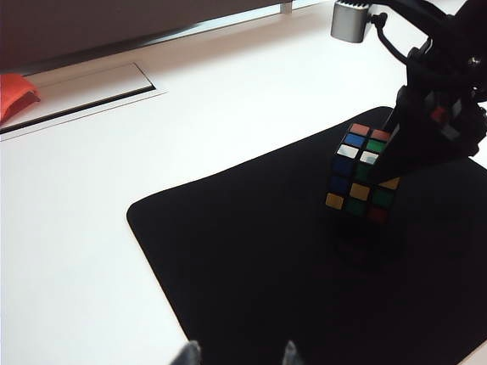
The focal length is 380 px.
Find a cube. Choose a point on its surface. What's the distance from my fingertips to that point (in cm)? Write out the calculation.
Where the fingertips would meet: at (241, 359), depth ≈ 9.5 cm
Cube: at (351, 194), depth ≈ 34.9 cm
Ahead = object depth − fingertip depth = 34.9 − 9.5 = 25.4 cm
Right of the fingertips ≈ 7.5 cm
Down from the fingertips ≈ -4.7 cm
Total distance = √(ahead² + right² + down²) = √(25.4² + 7.5² + (-4.7)²) = 26.9 cm
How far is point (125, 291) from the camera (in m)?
0.334
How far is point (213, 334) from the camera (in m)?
0.305
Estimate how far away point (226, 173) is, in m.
0.436
